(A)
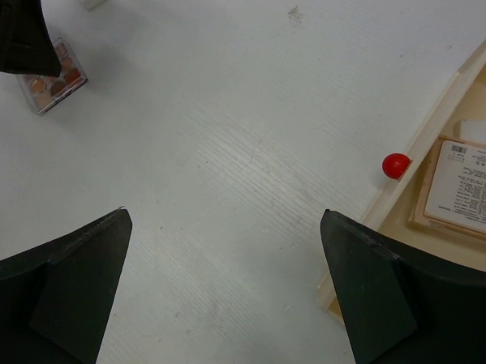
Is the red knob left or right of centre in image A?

right

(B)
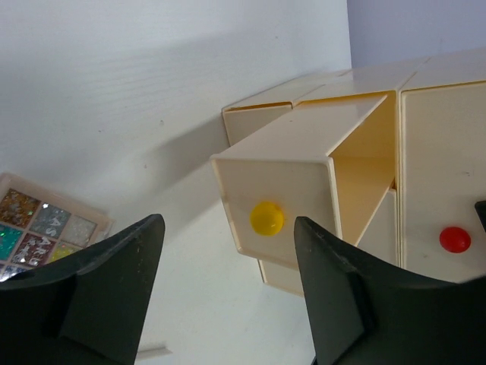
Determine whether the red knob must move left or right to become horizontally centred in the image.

left

